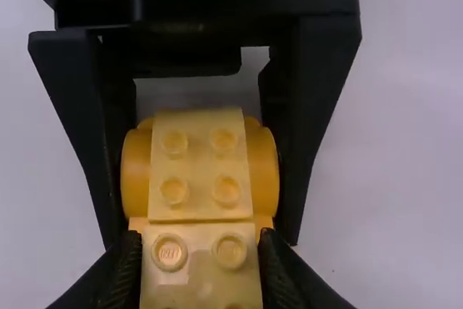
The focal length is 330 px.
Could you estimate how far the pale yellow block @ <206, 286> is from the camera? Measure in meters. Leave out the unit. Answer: 0.085
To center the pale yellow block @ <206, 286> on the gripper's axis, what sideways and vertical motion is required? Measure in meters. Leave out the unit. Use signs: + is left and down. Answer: -0.002, 0.002
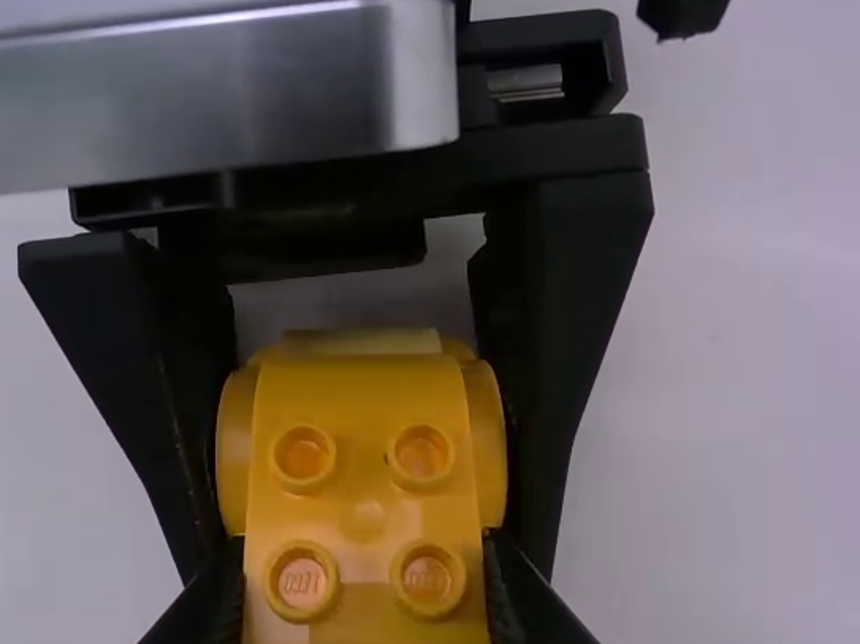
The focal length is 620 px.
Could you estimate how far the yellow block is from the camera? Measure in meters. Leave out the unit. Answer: 0.086
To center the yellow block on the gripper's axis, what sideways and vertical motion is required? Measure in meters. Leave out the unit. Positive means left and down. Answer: 0.000, -0.017
